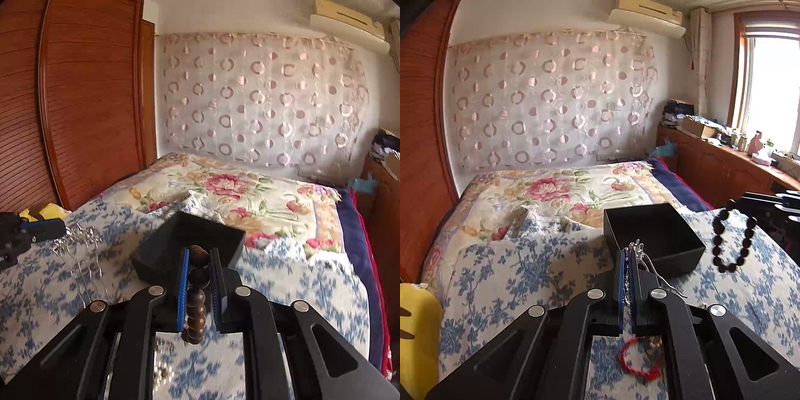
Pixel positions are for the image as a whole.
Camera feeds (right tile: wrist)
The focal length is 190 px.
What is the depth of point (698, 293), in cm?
25.4
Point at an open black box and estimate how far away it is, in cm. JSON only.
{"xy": [651, 237], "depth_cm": 33.9}
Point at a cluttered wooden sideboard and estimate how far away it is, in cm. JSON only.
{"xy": [734, 166], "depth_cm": 130.8}
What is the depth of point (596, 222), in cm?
82.1
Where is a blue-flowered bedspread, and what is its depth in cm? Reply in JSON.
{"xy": [504, 277], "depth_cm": 24.0}
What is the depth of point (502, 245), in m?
0.29
